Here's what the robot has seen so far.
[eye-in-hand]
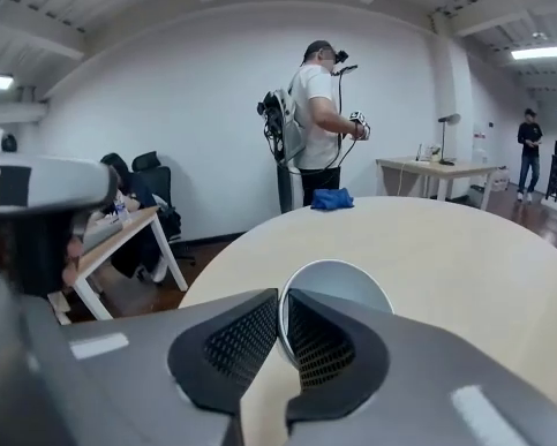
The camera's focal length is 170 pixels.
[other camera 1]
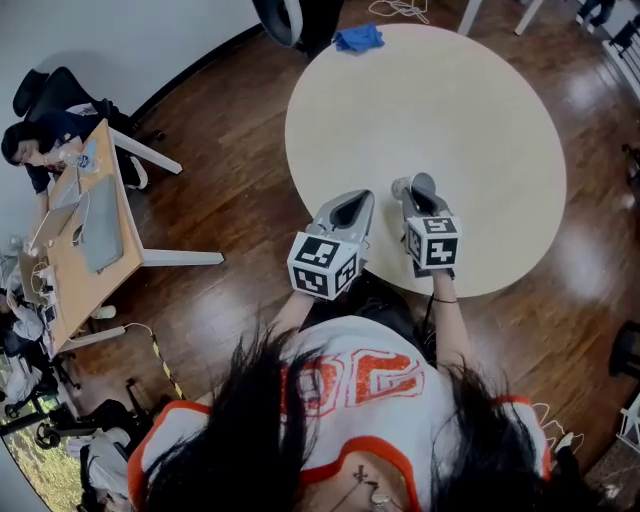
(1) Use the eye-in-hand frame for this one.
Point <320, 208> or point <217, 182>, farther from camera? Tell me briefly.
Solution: The more distant is point <217, 182>.
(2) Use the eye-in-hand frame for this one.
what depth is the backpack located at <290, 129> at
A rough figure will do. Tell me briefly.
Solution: Somewhere near 3 feet.
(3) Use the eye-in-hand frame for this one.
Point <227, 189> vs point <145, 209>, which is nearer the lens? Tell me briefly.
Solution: That would be point <145, 209>.
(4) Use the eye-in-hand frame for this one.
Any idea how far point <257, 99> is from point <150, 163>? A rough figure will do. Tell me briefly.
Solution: About 4 feet, straight-line.
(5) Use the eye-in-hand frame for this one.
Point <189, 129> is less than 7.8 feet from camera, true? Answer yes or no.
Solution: Yes
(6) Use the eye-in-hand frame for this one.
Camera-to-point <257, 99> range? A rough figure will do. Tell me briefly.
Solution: Roughly 5 feet.
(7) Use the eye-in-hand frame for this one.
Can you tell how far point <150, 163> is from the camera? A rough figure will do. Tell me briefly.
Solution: Around 5 feet.
